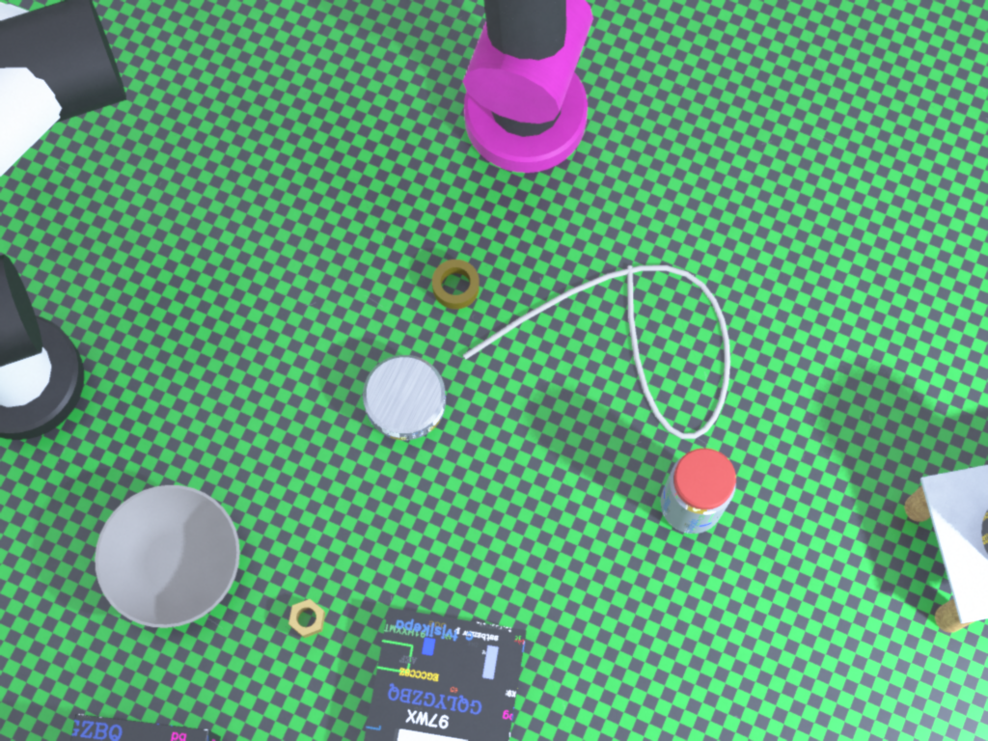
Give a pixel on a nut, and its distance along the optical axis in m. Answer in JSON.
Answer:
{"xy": [302, 608], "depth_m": 1.628}

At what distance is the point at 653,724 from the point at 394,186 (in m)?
0.638

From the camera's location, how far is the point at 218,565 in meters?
1.648

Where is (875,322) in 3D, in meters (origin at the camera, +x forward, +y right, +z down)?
(1.737, 0.408, -0.051)

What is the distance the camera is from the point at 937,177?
178.8 centimetres

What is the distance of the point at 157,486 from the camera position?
1.643 m

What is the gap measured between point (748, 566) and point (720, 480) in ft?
0.456

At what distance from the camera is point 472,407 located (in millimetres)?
1708

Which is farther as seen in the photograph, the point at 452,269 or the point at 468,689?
the point at 452,269

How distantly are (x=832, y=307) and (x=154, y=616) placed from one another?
777 millimetres

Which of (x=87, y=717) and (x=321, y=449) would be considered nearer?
(x=87, y=717)

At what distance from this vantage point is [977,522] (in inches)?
62.37

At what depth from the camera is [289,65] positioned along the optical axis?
182.8cm

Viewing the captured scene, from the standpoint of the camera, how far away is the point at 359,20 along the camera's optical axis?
6.054 ft

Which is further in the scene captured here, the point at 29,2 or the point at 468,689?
the point at 29,2

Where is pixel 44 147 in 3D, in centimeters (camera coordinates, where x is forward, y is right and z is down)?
(179.8, -49.7, -24.7)

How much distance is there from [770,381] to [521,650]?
39.1 cm

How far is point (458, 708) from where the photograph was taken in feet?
5.212
